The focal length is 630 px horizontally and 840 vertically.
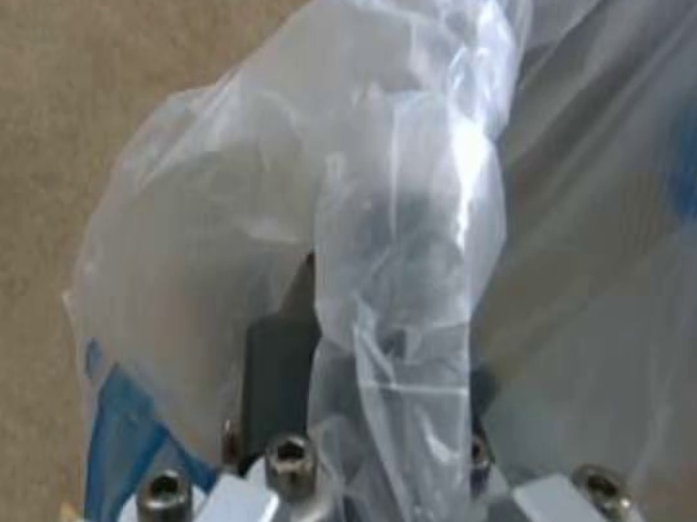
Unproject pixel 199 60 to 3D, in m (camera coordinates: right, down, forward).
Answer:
(-0.152, -0.153, 0.641)

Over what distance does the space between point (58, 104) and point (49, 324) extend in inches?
6.42

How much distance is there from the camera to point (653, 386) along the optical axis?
23.8cm

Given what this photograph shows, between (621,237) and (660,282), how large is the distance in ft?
0.06

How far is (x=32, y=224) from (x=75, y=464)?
0.504ft

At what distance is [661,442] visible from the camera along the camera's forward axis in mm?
238

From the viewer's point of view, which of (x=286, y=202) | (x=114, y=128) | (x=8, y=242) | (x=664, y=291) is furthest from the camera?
(x=114, y=128)

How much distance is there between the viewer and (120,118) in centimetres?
56.4

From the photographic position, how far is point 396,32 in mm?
126

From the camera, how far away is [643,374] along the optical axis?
0.781 ft

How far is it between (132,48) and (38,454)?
0.32 meters

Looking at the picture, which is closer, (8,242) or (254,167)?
(254,167)

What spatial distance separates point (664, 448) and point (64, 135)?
1.581 feet

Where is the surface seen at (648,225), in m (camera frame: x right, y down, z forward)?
(0.100, -0.009, 0.224)

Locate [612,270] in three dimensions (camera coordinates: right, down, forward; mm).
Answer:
(91, 3, 232)

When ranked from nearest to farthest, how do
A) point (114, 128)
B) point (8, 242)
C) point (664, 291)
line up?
point (664, 291)
point (8, 242)
point (114, 128)

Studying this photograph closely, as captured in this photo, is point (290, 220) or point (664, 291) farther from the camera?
point (664, 291)

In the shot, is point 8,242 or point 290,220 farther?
point 8,242

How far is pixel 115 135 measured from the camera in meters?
0.55

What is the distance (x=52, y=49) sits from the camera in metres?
0.56

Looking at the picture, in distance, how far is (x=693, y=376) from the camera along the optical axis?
9.10 inches

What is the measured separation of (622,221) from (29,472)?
386 mm

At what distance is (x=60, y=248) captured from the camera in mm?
488
